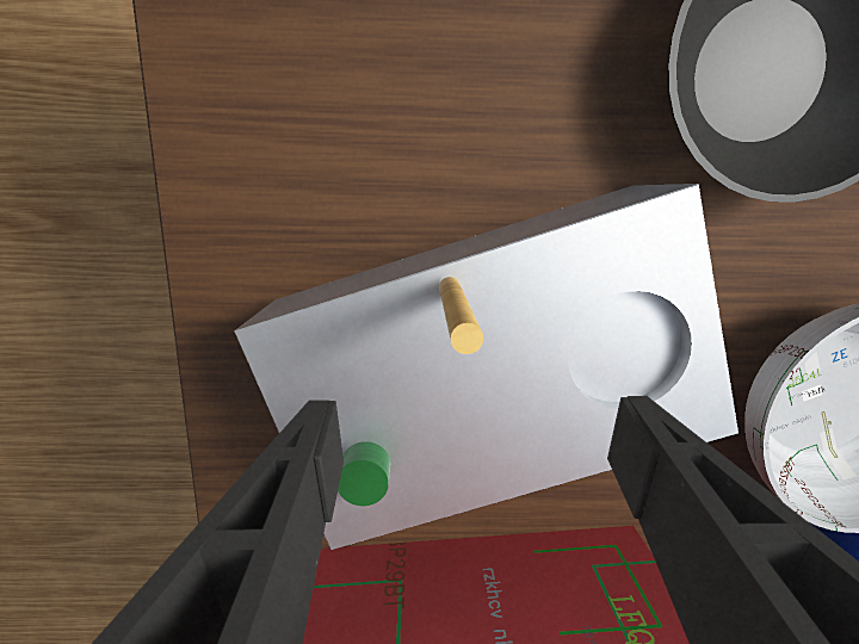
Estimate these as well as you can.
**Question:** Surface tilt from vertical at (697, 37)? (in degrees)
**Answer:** 51

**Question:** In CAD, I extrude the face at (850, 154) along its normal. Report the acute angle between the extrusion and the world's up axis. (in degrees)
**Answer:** 60

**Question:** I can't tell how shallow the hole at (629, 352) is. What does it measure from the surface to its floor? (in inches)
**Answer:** 0.3

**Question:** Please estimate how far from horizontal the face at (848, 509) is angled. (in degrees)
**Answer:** 76

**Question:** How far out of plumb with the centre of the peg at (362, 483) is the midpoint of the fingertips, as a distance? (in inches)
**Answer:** 2.8

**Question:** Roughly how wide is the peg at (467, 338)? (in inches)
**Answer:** 0.3

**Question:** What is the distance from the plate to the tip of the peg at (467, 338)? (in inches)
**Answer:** 2.7

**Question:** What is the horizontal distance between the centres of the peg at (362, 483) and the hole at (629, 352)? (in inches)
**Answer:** 4.7

